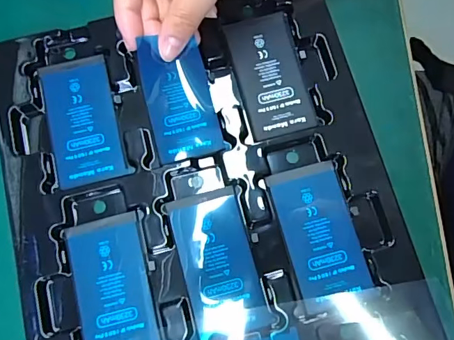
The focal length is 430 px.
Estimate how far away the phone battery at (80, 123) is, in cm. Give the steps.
Edge pixels: (66, 62), (96, 182)
Physical size: about 7.9 cm
Size in the image = sqrt((96 - 66)^2 + (182 - 62)^2) = 124 px
Distance = focal length * physical size / size in the image = 430 * 7.9 / 124 = 27.4 cm
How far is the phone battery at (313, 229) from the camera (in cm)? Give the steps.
Edge pixels: (282, 173), (329, 309)
Physical size: about 8.7 cm
Size in the image = sqrt((329 - 282)^2 + (309 - 173)^2) = 144 px
Distance = focal length * physical size / size in the image = 430 * 8.7 / 144 = 26.0 cm
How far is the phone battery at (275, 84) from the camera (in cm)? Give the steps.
Edge pixels: (254, 18), (288, 134)
Physical size: about 8.0 cm
Size in the image = sqrt((288 - 254)^2 + (134 - 18)^2) = 121 px
Distance = focal length * physical size / size in the image = 430 * 8.0 / 121 = 28.4 cm
